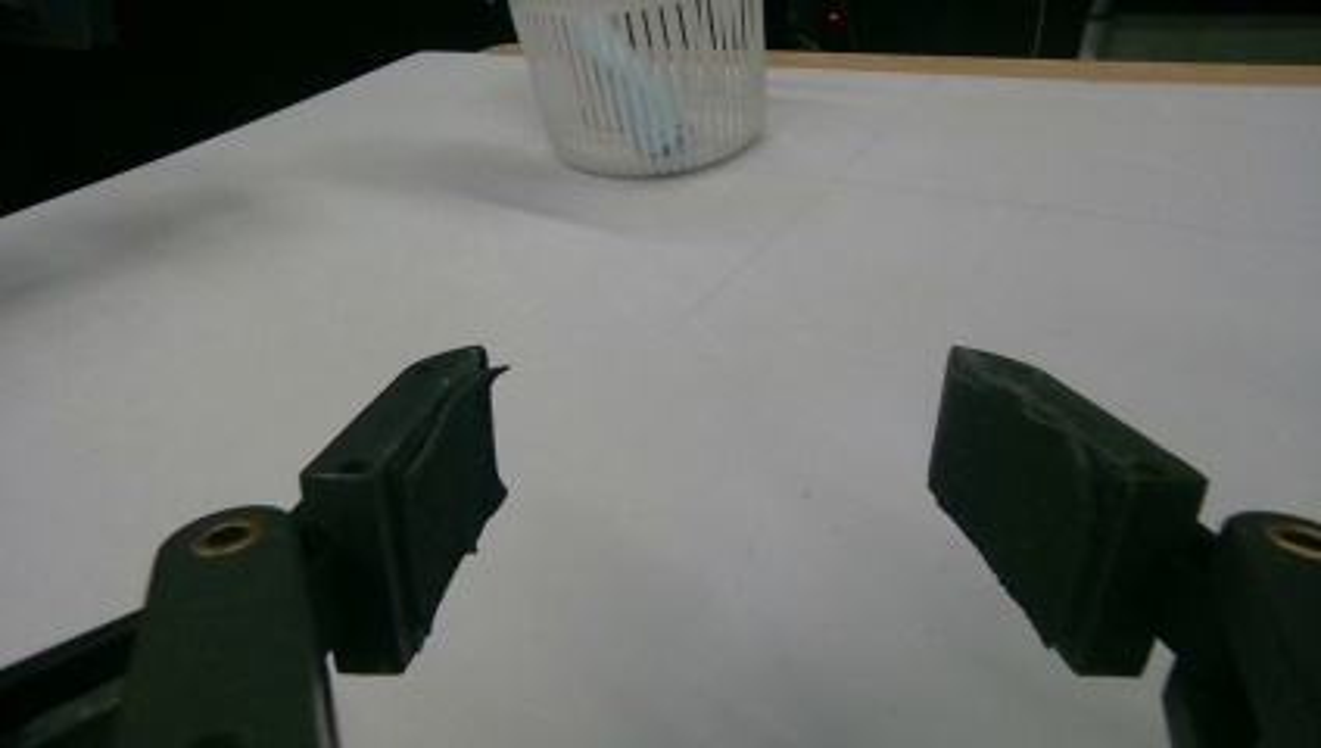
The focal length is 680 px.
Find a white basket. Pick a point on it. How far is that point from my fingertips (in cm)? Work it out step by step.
Where the fingertips would meet: pixel (713, 413), depth ≈ 11.2 cm
White basket: pixel (643, 67), depth ≈ 30.6 cm
Ahead = object depth − fingertip depth = 30.6 − 11.2 = 19.4 cm
Right of the fingertips ≈ -1.6 cm
Down from the fingertips ≈ -14.5 cm
Distance = √(ahead² + right² + down²) = √(19.4² + (-1.6)² + (-14.5)²) = 24.3 cm
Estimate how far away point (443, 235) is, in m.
0.333
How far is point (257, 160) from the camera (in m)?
0.475
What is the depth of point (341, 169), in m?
0.434
